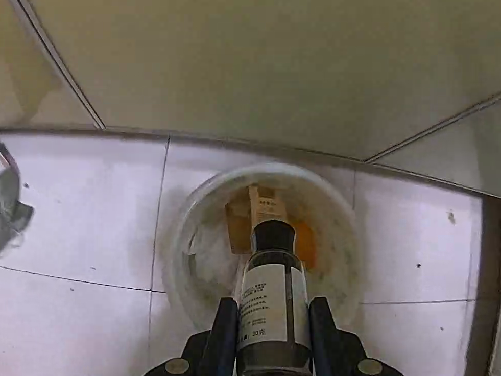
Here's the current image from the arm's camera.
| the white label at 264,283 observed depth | 4.3 inches. |
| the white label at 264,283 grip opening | 0.6 inches. |
